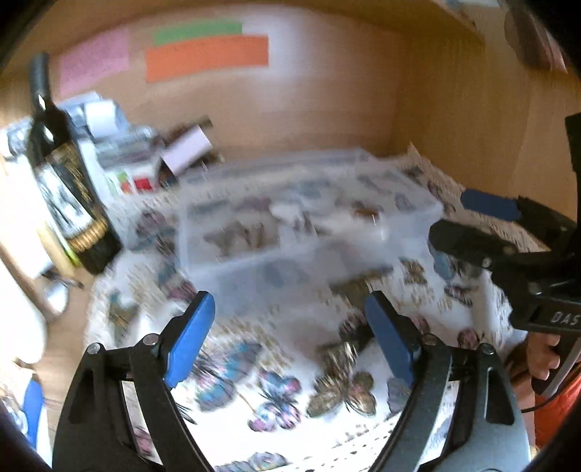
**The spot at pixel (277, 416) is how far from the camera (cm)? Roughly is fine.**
It's about 12cm away.

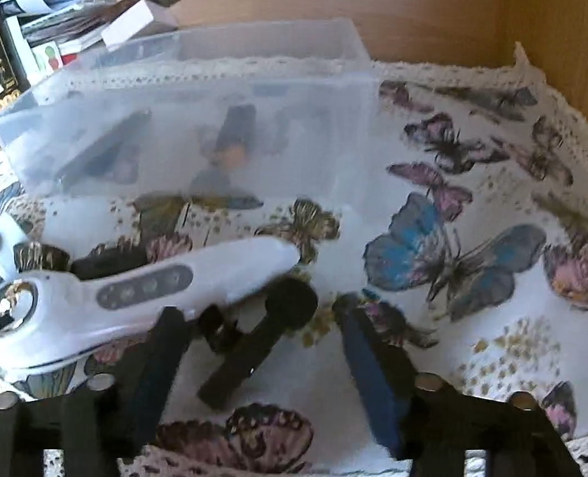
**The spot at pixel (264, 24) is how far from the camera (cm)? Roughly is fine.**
It's about 24cm away.

